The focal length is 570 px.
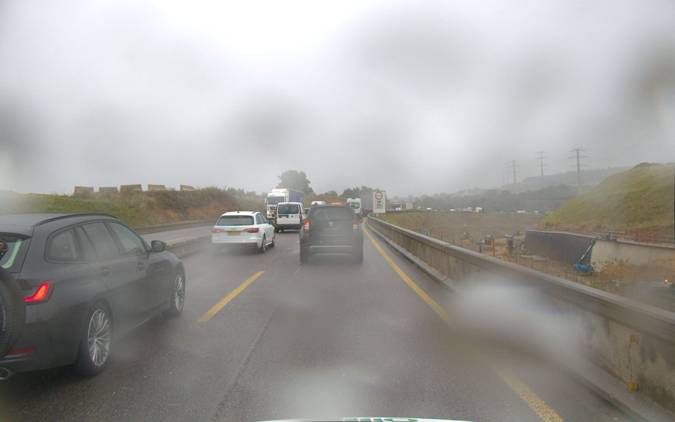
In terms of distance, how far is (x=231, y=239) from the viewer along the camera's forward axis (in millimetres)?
18695

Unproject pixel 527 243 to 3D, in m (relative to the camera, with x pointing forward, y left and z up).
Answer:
(7.04, -2.29, -0.42)

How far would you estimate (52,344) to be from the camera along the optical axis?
421 cm

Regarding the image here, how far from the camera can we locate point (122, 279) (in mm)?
5715

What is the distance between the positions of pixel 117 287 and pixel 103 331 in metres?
0.45

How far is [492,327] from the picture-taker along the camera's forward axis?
23.8 feet

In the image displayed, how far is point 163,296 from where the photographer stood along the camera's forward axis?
7.12 meters

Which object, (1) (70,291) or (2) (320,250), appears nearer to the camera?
(1) (70,291)

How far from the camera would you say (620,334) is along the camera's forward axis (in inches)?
176

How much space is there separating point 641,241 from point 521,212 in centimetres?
7679

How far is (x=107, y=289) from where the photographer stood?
5.33 metres

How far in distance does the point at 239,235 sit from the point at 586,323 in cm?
1476

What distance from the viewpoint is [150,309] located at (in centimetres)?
669

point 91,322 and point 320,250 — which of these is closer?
point 91,322

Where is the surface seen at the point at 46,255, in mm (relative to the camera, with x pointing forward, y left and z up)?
(4351, 2275, -349)

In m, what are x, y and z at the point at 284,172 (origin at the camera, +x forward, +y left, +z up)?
(15.31, 1.58, 0.91)

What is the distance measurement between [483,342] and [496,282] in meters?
0.90

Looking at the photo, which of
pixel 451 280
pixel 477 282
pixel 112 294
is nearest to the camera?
pixel 112 294

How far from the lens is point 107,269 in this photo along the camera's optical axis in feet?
17.8

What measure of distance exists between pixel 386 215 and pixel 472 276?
4381 cm

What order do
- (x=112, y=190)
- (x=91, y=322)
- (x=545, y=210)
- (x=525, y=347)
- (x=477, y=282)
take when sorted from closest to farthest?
(x=91, y=322)
(x=525, y=347)
(x=545, y=210)
(x=477, y=282)
(x=112, y=190)

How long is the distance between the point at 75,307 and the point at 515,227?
246 inches
